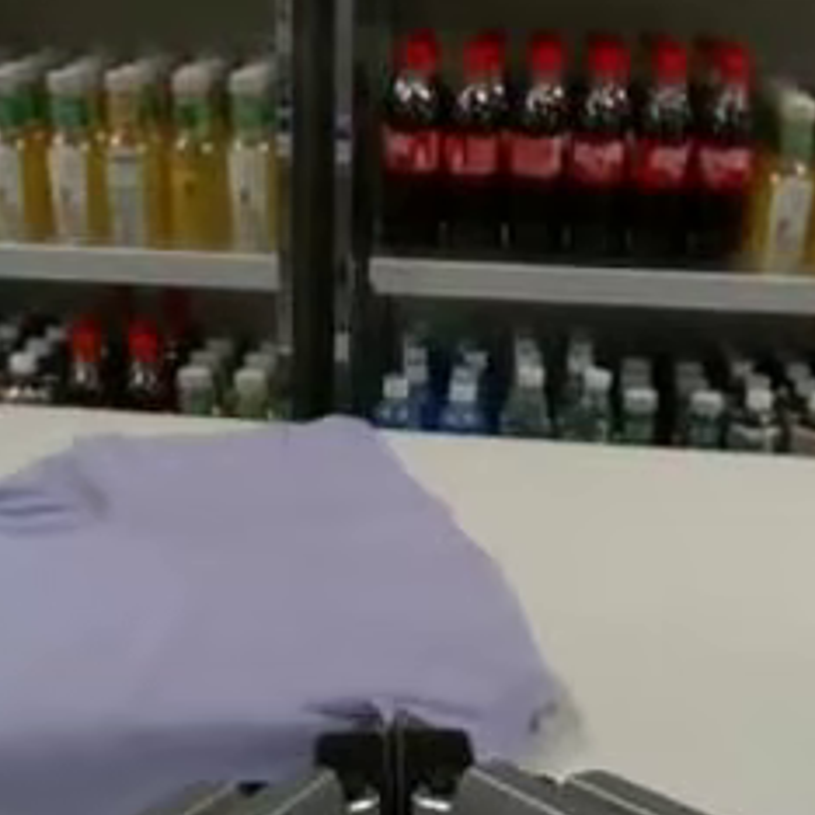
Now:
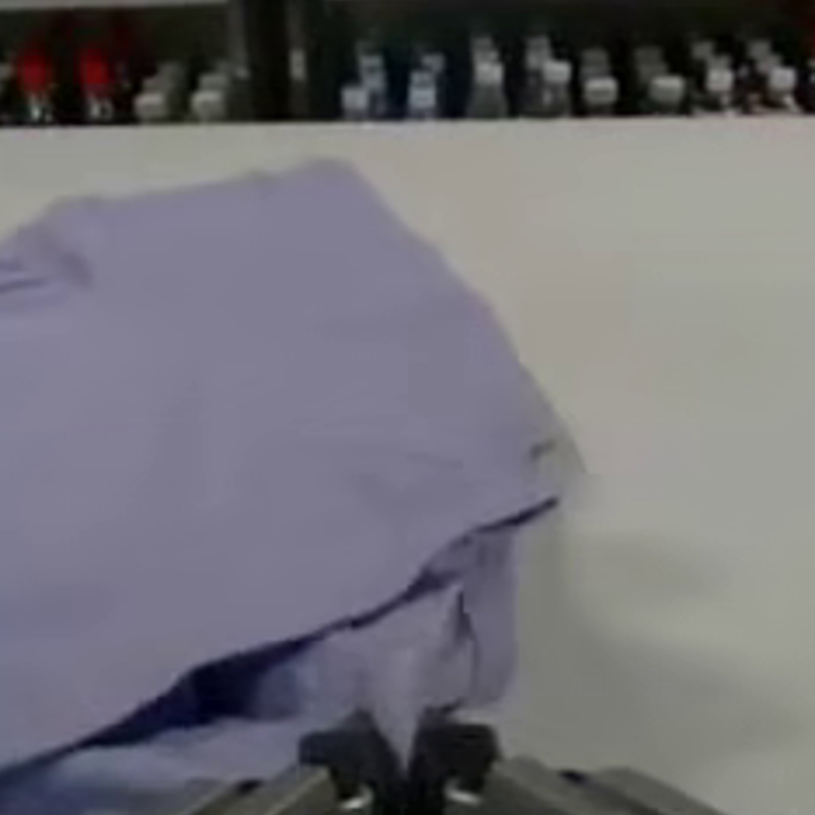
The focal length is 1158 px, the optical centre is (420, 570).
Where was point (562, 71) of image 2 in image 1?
[603, 378]
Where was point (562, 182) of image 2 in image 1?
[605, 510]
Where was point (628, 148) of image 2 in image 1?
[677, 476]
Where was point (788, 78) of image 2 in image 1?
out of view
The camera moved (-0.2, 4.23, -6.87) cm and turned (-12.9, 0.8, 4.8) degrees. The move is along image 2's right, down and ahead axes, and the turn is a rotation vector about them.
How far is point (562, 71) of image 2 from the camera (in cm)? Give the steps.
Match in image 1: (603, 378)
Lens distortion: small
Corrected for the turn = (603, 378) rotated by (12.9, -0.8, -4.8) degrees = (569, 80)
Disparity in y = 80 − 71 = 9 px, too small to triangulate
Depth by eye ≈ 137.4 cm
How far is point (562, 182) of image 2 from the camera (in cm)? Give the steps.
Match in image 1: (605, 510)
Lens distortion: small
Corrected for the turn = (605, 510) rotated by (12.9, -0.8, -4.8) degrees = (578, 226)
Disparity in y = 226 − 182 = 44 px
Pixels from centre = 226 − 570 = -344 px
Depth = (focal length × move down − pixels from centre × move ahead) ÷ disparity = (1158 × 4.23 − (-344) × (-6.87)) ÷ 44 = (4898.34 − 2363.28) ÷ 44 = 2535.06 ÷ 44 = 57.6 cm
